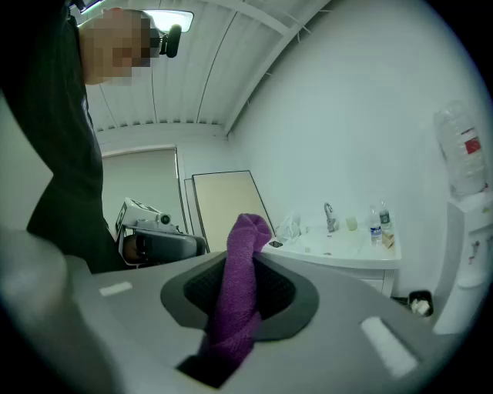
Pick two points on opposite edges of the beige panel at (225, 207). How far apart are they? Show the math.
Actual size ~ 93.3 cm
Endpoints: (198, 214), (261, 200)
Apparent size = sqrt((261 - 198)**2 + (214 - 200)**2) = 65 px
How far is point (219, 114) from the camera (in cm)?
198.0
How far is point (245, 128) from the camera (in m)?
1.920
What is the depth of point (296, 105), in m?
1.013
